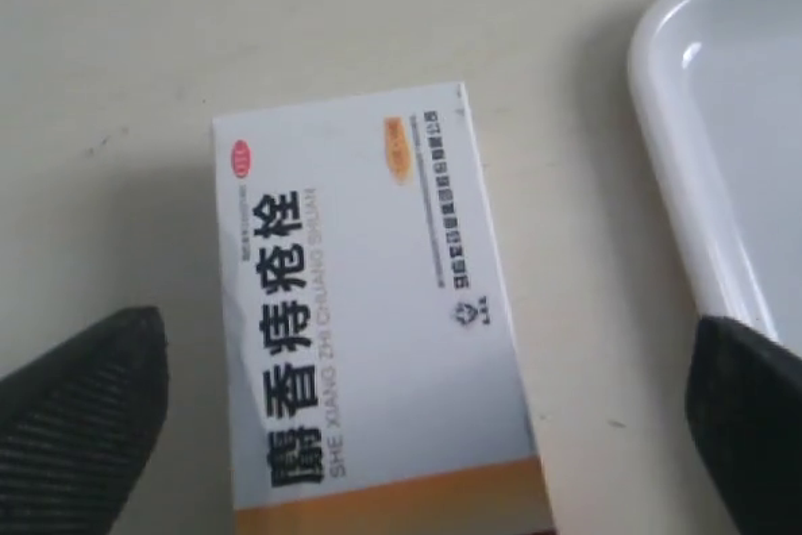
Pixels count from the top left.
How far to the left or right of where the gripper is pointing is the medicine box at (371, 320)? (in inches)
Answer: 0.5in left.
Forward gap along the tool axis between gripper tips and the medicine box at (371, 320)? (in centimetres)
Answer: 1.2cm.
